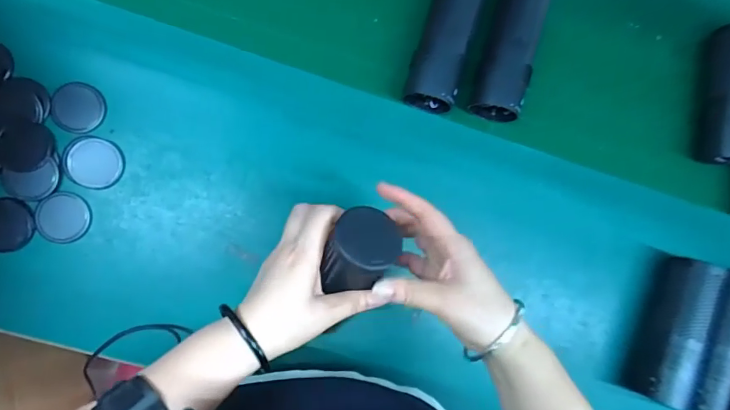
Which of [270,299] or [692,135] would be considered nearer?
[270,299]

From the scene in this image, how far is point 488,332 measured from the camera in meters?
0.353

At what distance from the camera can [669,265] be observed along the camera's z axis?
23.50 inches

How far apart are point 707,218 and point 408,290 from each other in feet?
1.534

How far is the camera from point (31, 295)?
43.4 centimetres

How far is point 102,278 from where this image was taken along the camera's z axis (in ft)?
1.498

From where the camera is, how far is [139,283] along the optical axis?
1.523ft

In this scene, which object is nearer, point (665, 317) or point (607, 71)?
point (665, 317)

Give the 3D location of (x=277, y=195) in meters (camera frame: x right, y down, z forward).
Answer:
(-0.098, -0.011, 0.503)

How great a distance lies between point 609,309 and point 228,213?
1.522 feet

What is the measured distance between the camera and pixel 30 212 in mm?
434

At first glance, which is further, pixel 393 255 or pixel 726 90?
pixel 726 90

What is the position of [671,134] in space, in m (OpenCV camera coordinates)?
(0.381, -0.089, 0.629)

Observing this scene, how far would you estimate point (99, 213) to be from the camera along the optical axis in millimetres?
454

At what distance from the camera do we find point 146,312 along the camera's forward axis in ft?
1.514

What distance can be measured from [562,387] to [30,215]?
0.496 meters

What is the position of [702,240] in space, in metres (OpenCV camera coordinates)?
(0.391, 0.041, 0.593)

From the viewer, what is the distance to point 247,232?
1.603 ft

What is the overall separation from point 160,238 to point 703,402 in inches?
24.77

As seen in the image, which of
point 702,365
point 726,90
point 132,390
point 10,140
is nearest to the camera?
point 132,390

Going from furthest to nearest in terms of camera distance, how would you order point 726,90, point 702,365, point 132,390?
1. point 726,90
2. point 702,365
3. point 132,390

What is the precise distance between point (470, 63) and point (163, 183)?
371 mm

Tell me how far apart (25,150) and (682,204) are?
2.446ft
